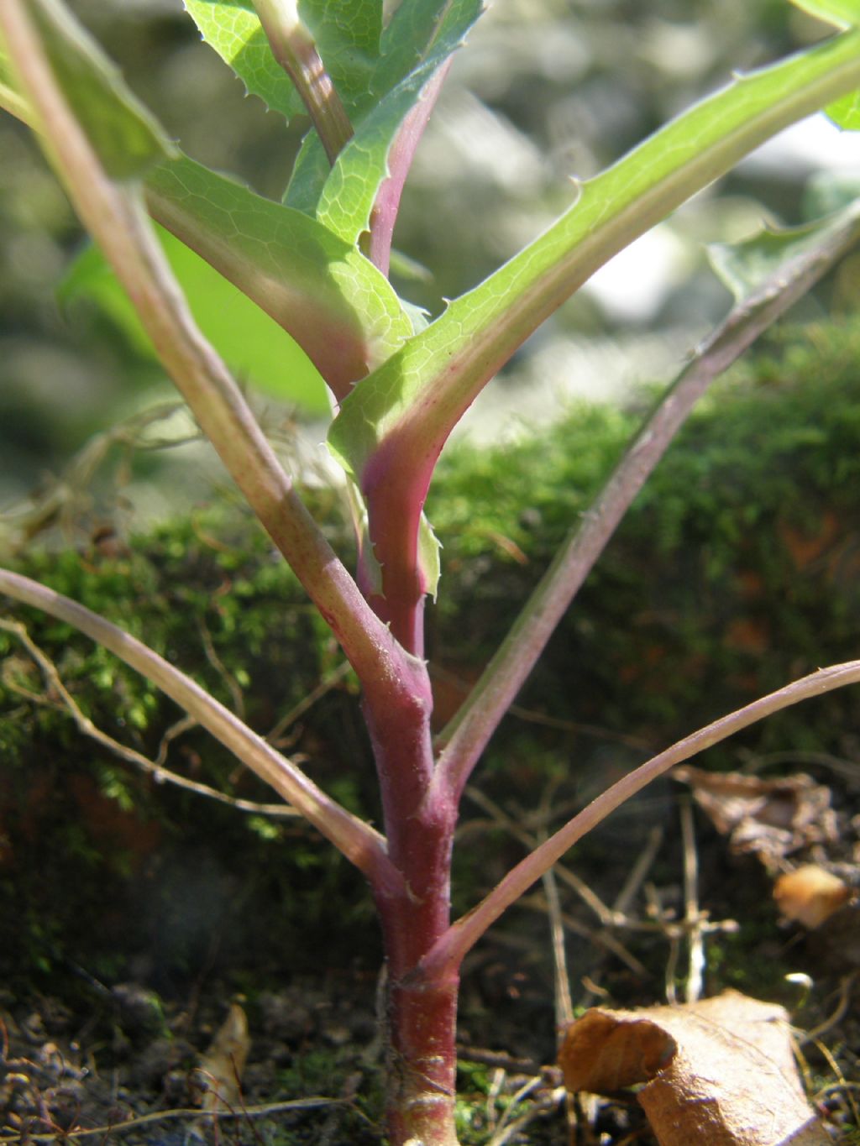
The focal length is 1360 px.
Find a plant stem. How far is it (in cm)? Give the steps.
Location: (415, 923)
Edges: (422, 662), (429, 1143)
Size in the image = √((429 − 422)² + (1143 − 662)²) = 481 px
True size ≈ 5.6 cm
Depth = focal length × true size / size in the image = 1360 × 5.6 / 481 = 15.8 cm
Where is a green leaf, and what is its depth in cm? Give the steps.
Location: (212, 317)
Edges: (77, 258), (322, 384)
Size in the image = √((322 − 77)² + (384 − 258)²) = 276 px
True size ≈ 5.0 cm
Depth = focal length × true size / size in the image = 1360 × 5.0 / 276 = 24.6 cm
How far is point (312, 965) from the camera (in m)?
0.196
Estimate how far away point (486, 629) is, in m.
0.213
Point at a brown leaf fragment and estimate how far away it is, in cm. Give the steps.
Location: (763, 812)
Edges: (675, 778), (836, 831)
Size in the image = √((836 − 675)² + (831 − 778)²) = 169 px
True size ≈ 2.6 cm
Depth = focal length × true size / size in the image = 1360 × 2.6 / 169 = 20.9 cm
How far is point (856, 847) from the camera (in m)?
0.198
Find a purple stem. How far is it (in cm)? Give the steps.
Location: (401, 170)
Edges: (372, 261), (448, 60)
Size in the image = √((448 − 372)² + (261 − 60)²) = 215 px
True size ≈ 2.6 cm
Depth = focal length × true size / size in the image = 1360 × 2.6 / 215 = 16.4 cm
